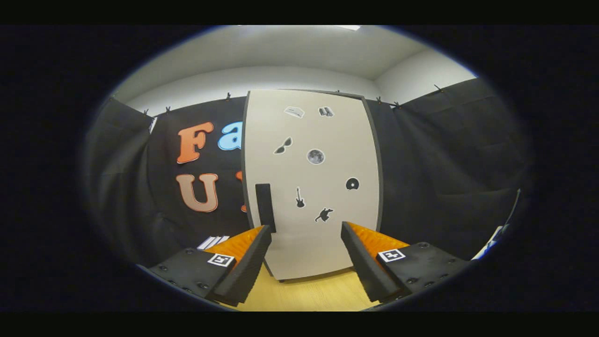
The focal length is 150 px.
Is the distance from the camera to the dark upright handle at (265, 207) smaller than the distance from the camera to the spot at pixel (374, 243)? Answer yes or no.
no
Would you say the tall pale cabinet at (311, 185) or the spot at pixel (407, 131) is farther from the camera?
the spot at pixel (407, 131)
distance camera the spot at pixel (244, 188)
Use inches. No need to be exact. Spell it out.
fourteen inches
